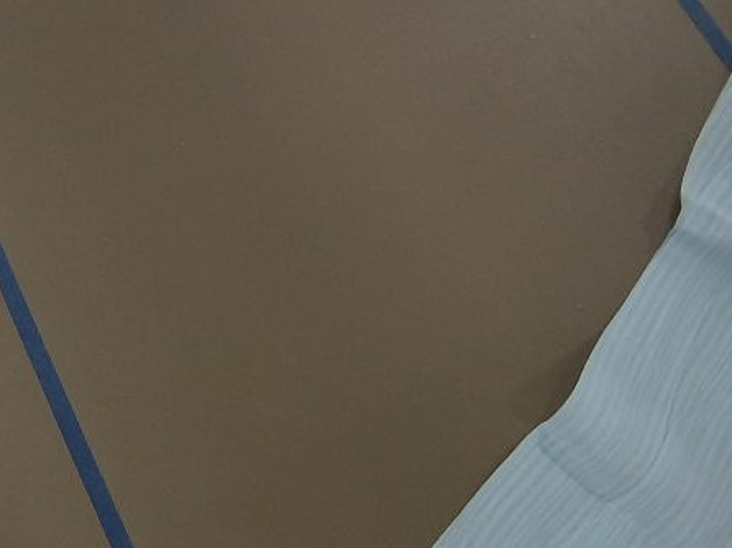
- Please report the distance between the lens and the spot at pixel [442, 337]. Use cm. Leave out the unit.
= 38.7
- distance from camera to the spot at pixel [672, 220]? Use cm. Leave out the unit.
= 40.2
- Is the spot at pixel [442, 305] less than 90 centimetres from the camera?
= Yes
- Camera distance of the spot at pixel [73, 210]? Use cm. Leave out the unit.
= 41.0
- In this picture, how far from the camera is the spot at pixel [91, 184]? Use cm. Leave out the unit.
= 41.4
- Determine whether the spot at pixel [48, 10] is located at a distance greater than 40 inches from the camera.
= No
